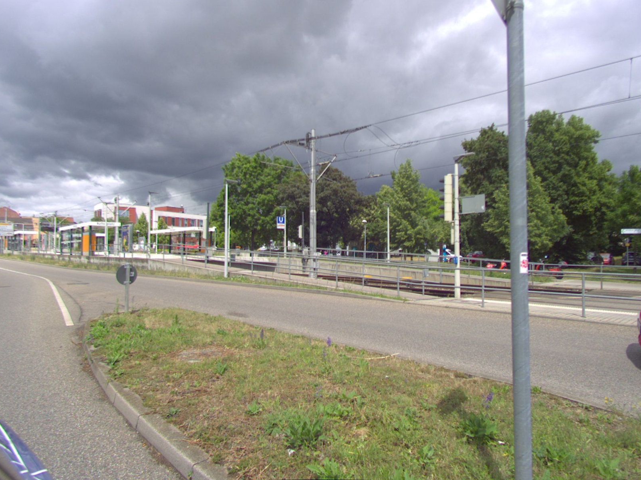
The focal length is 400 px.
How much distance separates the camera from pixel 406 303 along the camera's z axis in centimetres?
1026

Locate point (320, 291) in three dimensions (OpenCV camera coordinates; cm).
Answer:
(0, 154, 1234)

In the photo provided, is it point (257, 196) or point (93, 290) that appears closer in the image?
point (93, 290)

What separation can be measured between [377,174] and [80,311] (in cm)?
1541

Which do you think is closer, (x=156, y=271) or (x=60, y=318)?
(x=60, y=318)

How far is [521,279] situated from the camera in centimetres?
1949

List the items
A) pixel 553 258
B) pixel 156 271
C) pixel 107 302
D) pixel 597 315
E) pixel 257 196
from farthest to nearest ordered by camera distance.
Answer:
pixel 257 196 → pixel 553 258 → pixel 156 271 → pixel 107 302 → pixel 597 315

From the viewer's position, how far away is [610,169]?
3327 cm

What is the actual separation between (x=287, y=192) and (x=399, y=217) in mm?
11212

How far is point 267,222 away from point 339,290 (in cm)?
3253

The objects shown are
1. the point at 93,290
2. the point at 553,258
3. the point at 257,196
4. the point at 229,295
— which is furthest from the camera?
the point at 257,196

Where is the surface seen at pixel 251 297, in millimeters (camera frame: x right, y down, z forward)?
(-2011, 1617, 11636)

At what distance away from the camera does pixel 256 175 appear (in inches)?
1904

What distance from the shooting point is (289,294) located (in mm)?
12288

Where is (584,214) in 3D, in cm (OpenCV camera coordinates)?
(2144, -204, 3230)

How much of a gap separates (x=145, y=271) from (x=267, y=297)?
41.2ft

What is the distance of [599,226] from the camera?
3212cm

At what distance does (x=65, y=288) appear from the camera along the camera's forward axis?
14.6 meters

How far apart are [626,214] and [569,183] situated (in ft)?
15.4

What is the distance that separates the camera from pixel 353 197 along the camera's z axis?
118 ft

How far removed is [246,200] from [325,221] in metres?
13.3

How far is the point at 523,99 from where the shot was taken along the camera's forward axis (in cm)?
187

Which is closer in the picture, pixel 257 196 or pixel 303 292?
pixel 303 292
